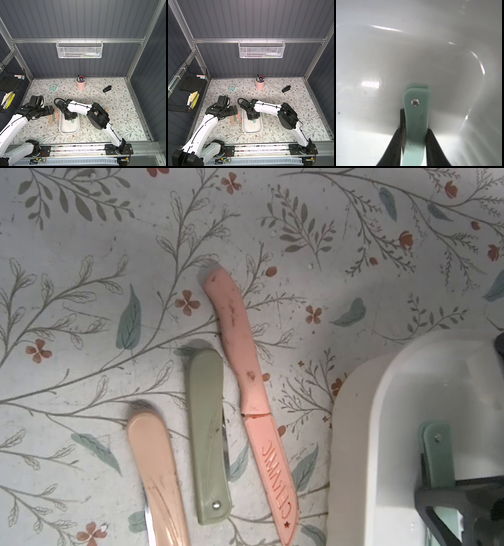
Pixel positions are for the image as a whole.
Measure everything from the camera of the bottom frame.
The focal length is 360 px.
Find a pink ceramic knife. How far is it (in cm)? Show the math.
Position in the image: (260, 412)
Edges: (215, 269), (295, 533)
Span in the image = √((295 − 215)² + (533 − 269)²) = 276 px
True span ≈ 16.6 cm
Depth = focal length × true span ÷ span in the image = 360 × 16.6 ÷ 276 = 21.7 cm
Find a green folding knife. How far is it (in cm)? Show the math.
Position in the image: (207, 435)
Edges: (202, 348), (214, 523)
Span in the image = √((214 − 202)² + (523 − 348)²) = 175 px
True span ≈ 10.0 cm
Depth = focal length × true span ÷ span in the image = 360 × 10.0 ÷ 175 = 20.6 cm
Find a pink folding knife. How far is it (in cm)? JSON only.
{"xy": [160, 496], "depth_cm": 21.1}
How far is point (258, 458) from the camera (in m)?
0.231
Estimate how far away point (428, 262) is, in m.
0.263
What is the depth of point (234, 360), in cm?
22.1
